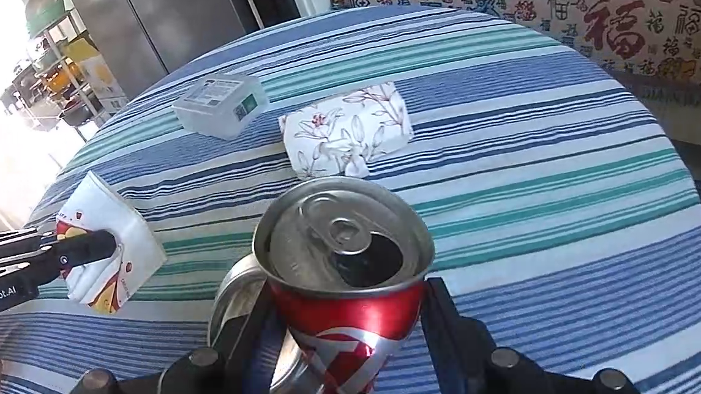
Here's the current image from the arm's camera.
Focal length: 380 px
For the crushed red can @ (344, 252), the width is 51 millimetres.
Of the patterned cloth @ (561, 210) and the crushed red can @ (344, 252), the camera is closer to the crushed red can.
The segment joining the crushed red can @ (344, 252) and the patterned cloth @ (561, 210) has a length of 137 millimetres.
